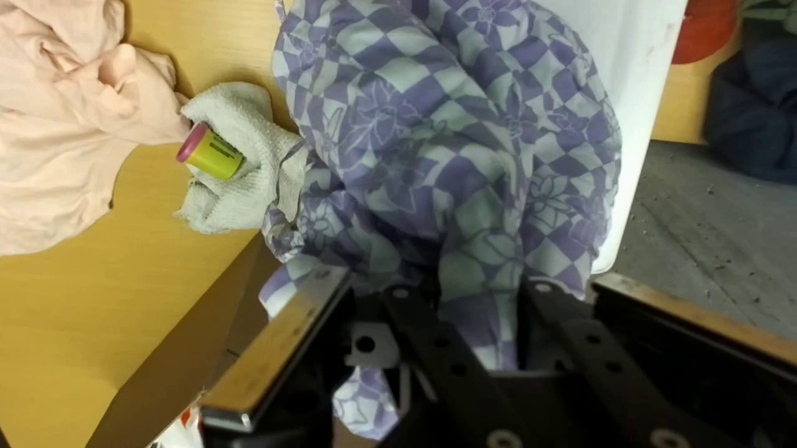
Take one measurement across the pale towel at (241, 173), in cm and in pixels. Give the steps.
True span ≈ 15.9 cm
Edges: (239, 229), (246, 83)
Apparent span = √((246 - 239)² + (229 - 83)²) = 146 px
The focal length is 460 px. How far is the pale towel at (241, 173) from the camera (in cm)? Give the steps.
Depth = focal length × true span / apparent span = 460 × 15.9 / 146 = 50.1 cm
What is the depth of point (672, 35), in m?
0.329
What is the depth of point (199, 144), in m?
0.481
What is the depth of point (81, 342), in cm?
71.7
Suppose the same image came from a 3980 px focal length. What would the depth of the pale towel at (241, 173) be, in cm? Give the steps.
Depth = focal length × true span / apparent span = 3980 × 15.9 / 146 = 433.4 cm
